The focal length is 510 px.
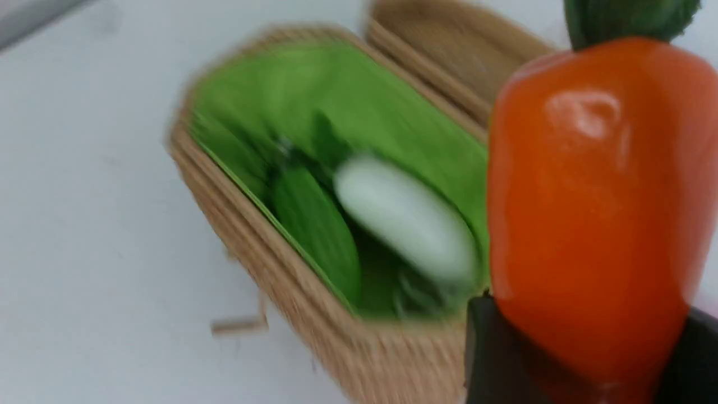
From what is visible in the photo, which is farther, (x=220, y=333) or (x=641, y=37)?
(x=220, y=333)

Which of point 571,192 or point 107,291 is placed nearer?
point 571,192

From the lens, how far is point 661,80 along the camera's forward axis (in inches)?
3.04

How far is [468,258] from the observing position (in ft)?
1.229

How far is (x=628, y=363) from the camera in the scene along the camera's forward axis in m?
0.093

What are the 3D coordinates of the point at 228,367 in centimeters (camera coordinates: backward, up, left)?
(-39.9, -12.2, 11.0)

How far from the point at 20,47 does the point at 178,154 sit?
47.5cm

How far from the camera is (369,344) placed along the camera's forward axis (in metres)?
0.271

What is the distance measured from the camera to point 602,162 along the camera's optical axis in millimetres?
81

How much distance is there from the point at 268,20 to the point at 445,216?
39.2 centimetres

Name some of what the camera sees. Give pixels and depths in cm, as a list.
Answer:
- basket (314, 315): 28.6 cm
- green gourd (317, 224): 38.5 cm
- carrot (589, 196): 8.3 cm

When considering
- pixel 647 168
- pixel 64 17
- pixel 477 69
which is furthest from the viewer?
pixel 64 17

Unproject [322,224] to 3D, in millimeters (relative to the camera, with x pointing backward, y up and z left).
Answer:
(-386, -10, 36)

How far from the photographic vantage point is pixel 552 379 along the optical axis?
0.099 m

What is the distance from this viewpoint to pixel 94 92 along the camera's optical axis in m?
0.596

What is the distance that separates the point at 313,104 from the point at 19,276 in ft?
1.026

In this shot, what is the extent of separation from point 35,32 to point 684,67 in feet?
2.623

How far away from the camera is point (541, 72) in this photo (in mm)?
88
